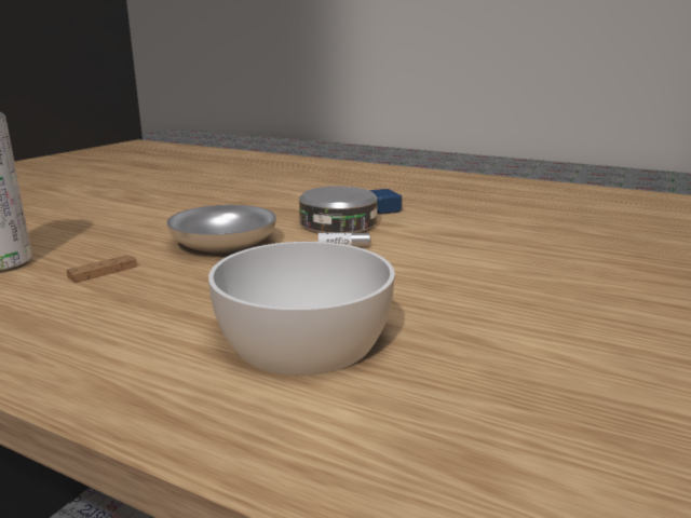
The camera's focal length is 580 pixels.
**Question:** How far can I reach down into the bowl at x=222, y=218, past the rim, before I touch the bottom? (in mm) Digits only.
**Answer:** 24

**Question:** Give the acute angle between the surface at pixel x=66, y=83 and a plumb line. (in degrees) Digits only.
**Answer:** 0

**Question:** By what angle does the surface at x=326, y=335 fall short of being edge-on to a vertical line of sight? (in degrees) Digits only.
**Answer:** 8

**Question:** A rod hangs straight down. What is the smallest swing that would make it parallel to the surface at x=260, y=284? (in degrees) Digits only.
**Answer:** 15

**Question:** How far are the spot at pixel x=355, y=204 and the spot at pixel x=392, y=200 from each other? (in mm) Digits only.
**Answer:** 94

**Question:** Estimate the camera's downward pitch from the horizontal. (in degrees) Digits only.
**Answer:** 20

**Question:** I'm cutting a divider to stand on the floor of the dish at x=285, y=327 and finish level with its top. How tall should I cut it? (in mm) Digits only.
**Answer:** 47

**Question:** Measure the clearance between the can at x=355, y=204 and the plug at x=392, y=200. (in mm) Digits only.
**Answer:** 18

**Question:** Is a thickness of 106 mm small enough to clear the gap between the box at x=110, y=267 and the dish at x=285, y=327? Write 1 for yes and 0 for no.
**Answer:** 1

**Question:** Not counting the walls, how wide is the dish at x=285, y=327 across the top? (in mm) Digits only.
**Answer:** 113

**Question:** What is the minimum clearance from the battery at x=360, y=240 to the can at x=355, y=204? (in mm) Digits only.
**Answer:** 26

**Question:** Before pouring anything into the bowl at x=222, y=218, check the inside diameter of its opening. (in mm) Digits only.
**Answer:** 98

